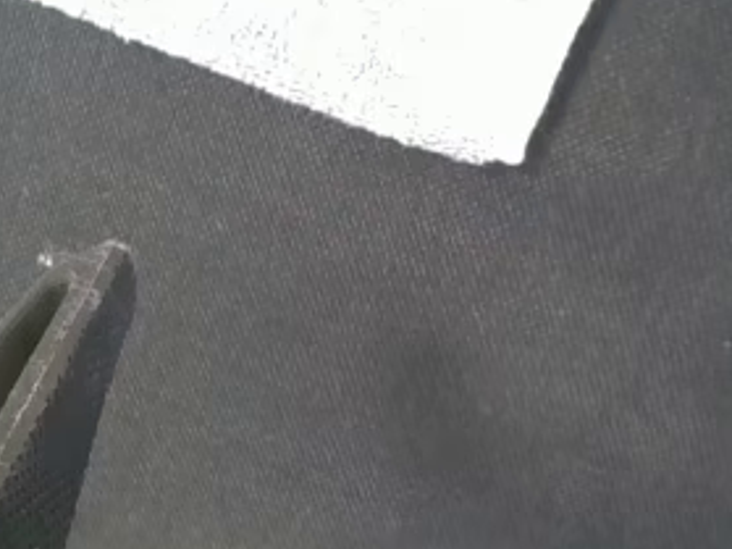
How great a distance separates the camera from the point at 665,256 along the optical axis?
0.205 metres

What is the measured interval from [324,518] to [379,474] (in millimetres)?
22

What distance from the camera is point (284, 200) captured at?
0.214m

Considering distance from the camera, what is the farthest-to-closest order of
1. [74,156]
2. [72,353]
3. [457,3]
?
[74,156], [457,3], [72,353]

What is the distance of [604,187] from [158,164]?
10.9cm

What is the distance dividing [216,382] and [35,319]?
0.126 m

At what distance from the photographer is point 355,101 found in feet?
0.658

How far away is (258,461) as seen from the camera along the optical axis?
0.235 metres

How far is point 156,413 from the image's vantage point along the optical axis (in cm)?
23.5

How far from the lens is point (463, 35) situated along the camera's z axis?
0.193 m

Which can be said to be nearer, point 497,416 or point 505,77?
point 505,77

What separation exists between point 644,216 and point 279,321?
0.094 metres

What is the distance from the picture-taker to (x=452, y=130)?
0.200 meters

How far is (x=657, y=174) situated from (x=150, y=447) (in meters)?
0.153

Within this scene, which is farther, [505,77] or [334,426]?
[334,426]

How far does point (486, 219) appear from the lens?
0.682ft

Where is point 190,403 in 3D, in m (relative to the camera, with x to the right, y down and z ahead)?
(-0.048, 0.035, 0.233)

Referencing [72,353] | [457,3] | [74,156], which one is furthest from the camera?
[74,156]

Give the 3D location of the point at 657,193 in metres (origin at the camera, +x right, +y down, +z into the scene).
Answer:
(0.068, -0.019, 0.201)

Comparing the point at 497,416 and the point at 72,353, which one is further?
the point at 497,416

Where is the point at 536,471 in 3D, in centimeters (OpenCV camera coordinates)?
(4.6, 5.3, 22.5)

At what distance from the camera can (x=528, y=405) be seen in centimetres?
22.0

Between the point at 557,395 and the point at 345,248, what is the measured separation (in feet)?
0.218
